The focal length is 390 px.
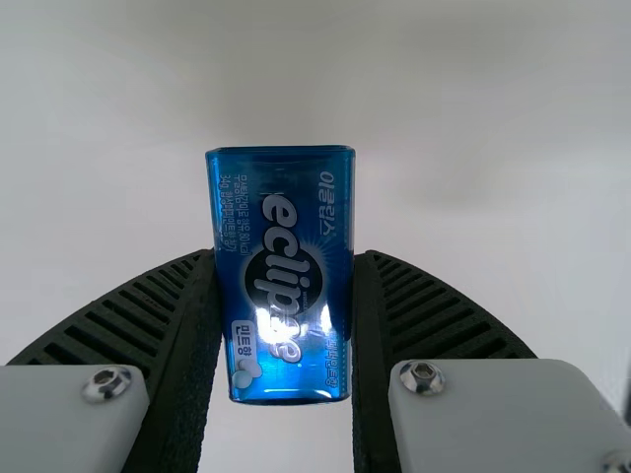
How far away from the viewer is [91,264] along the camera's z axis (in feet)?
0.721

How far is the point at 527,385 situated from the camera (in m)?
0.061

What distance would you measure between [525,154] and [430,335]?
0.142 metres

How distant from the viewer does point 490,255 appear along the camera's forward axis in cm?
19.6

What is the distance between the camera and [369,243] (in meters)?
0.201

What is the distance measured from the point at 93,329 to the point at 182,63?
15.5cm

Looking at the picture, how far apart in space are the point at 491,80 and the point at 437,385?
0.165 meters

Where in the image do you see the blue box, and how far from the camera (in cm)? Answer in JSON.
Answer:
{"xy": [281, 286], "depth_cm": 10.4}

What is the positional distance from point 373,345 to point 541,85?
16.4 centimetres

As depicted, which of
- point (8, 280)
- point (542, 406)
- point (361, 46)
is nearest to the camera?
point (542, 406)

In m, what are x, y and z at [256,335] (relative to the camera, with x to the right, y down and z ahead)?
(-0.017, 0.028, 0.107)

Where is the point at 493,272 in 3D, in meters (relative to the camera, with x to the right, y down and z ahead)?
(0.091, 0.019, 0.198)

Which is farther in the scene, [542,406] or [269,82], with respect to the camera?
[269,82]

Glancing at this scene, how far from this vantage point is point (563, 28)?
0.171 m

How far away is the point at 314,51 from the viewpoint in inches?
7.24

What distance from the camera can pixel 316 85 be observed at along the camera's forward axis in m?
0.187

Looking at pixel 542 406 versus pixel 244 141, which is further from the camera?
pixel 244 141

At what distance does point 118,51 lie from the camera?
0.193 m
